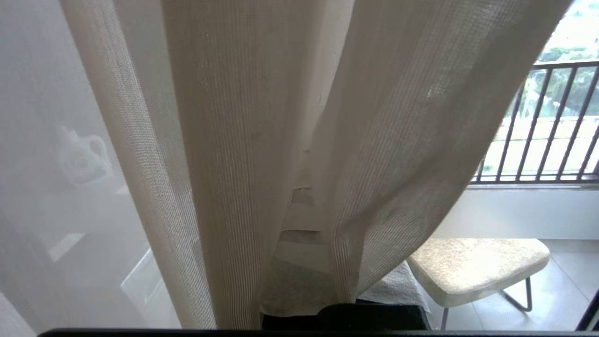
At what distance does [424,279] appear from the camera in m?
1.09

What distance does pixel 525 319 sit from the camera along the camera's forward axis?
1215mm

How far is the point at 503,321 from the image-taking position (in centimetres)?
121.8

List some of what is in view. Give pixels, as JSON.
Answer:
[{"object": "padded chair", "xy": [477, 267]}, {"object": "curtain", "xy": [224, 140]}]
